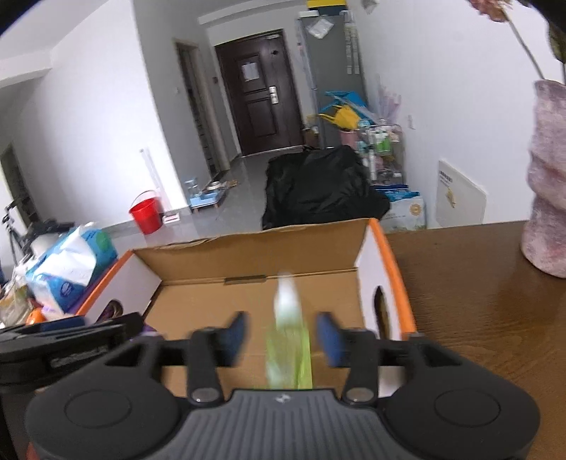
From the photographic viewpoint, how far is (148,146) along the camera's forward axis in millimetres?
2205

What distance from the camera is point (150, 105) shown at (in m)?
1.966

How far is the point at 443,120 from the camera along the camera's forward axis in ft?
2.984

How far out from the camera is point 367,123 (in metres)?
1.771

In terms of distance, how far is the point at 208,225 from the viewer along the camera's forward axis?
7.698 ft

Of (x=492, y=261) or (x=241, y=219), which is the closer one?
(x=492, y=261)

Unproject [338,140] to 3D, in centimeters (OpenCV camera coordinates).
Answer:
(55.0, -116.7, 245.9)

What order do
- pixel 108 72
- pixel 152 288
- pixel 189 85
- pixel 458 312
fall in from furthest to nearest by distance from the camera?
pixel 189 85 → pixel 108 72 → pixel 152 288 → pixel 458 312

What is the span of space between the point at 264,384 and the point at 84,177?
11.049 ft

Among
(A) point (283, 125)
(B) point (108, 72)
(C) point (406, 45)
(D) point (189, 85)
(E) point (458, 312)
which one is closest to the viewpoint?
(E) point (458, 312)

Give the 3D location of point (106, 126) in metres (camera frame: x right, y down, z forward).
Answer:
(-1.860, -1.350, 2.039)

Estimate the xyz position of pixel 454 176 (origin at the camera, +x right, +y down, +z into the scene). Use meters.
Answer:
(0.731, -0.340, 0.926)

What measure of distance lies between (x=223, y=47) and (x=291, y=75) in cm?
127.0

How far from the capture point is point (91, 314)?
0.242 m

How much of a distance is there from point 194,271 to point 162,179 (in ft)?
8.177

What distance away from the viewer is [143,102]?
1.940 meters

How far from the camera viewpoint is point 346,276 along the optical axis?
305mm

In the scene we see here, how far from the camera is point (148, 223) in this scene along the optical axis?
2.455 meters

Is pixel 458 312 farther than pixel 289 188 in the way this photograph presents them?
No

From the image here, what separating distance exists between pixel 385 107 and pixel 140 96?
7.223 ft

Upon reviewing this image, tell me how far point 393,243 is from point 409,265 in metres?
0.052

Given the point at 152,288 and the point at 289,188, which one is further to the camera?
the point at 289,188

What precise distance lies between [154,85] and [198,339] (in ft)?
9.206
